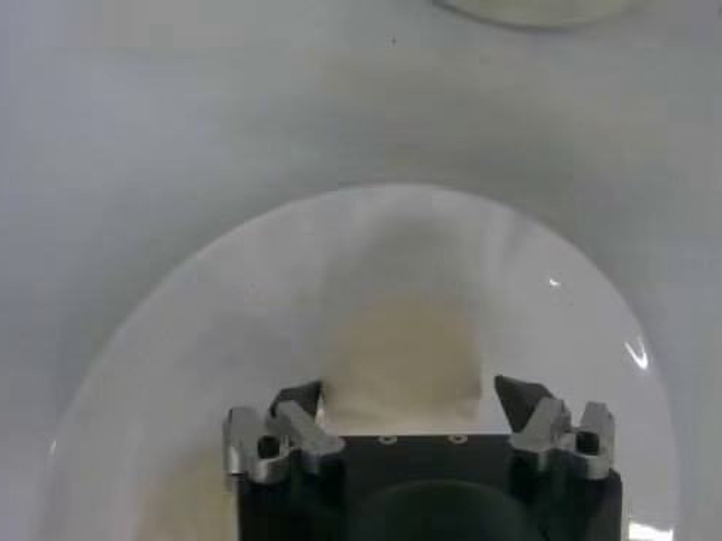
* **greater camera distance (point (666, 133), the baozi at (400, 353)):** point (666, 133)
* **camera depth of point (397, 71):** 0.25m
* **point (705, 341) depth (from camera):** 0.30m
